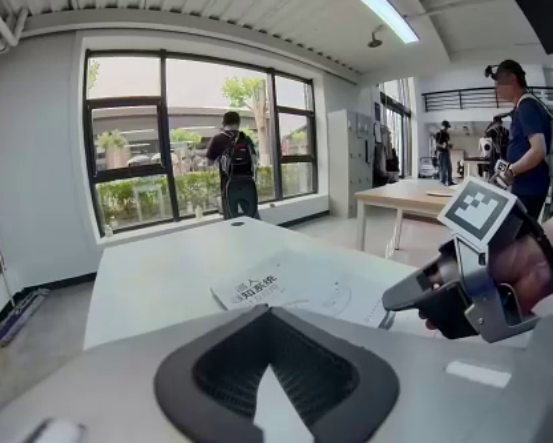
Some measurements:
Give me the range from the camera to the spot at pixel (348, 124).
[A] 3.10 m [B] 6.14 m

A

Quick check: how far is the spot at pixel (356, 127) from the spot at pixel (329, 250)?
[A] 5.25 m [B] 3.51 m

B

Find the real distance, not the image one, between the spot at pixel (176, 120) and the spot at pixel (375, 128).
[A] 7.10 m [B] 4.05 m [C] 2.32 m

B

